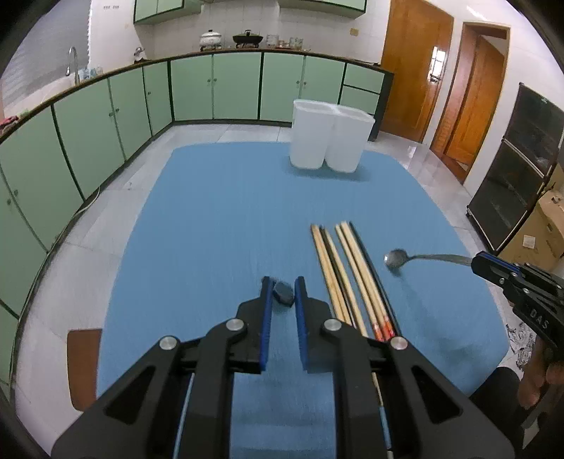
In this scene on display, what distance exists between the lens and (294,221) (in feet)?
1.013

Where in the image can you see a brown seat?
(83, 360)

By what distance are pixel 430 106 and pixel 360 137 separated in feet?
9.177

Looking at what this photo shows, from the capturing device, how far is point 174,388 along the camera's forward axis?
5.1 cm

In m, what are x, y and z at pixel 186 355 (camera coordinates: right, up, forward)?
(-0.036, -0.045, 0.065)

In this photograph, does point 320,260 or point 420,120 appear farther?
point 420,120

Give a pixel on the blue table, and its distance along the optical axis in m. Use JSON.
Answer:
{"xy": [219, 212], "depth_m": 0.307}

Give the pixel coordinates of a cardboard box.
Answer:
[539, 230]

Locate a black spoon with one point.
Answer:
[284,296]

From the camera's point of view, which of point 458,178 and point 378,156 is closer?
point 378,156

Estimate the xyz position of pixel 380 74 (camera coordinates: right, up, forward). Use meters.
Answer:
(0.882, 1.431, 1.437)

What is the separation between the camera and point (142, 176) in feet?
4.013

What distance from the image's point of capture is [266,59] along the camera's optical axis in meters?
1.456

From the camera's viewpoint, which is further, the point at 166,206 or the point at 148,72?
the point at 148,72

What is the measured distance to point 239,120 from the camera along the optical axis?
191.7cm

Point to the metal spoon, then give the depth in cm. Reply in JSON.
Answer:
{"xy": [397, 258], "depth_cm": 26.4}

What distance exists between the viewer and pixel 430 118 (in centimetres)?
208.5

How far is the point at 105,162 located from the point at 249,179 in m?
1.394

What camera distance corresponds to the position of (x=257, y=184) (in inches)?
14.29

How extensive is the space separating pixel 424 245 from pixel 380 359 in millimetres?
313

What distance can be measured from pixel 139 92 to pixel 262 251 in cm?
185.3

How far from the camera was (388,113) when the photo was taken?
7.131 feet
